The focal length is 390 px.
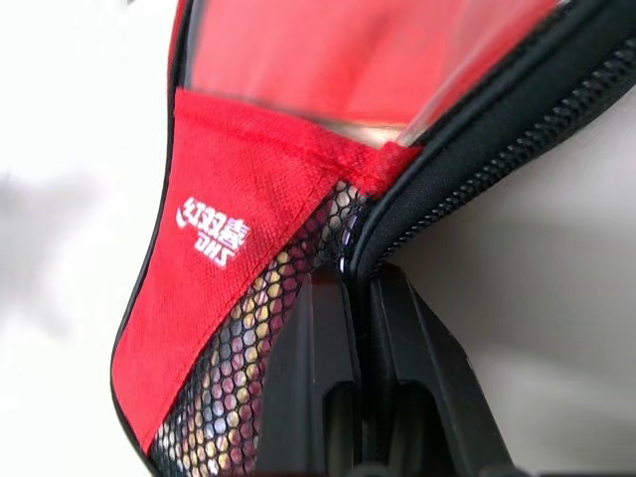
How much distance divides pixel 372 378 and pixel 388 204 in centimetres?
3.3

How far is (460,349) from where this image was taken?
0.07 m

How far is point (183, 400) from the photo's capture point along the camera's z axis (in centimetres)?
11.4

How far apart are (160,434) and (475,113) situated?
126 millimetres

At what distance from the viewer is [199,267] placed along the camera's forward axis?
11.8 cm

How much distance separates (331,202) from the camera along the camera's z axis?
3.58 inches

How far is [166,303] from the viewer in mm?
130

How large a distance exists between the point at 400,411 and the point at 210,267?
0.07m

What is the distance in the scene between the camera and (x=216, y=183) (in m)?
0.12

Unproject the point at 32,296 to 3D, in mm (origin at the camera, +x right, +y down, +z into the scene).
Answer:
(-197, 41, 273)

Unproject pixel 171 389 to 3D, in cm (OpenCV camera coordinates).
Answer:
(-4.4, 4.7, 12.1)

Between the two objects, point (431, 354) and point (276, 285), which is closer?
point (431, 354)

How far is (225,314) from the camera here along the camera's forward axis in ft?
0.35

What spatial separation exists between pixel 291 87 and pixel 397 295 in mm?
72

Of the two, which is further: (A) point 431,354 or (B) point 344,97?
(B) point 344,97

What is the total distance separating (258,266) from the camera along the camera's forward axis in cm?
10.0

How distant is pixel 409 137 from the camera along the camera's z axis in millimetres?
78

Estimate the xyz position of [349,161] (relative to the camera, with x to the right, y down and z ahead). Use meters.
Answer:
(0.008, -0.017, 0.088)

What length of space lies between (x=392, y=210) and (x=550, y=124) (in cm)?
3.1

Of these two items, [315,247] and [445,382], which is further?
[315,247]
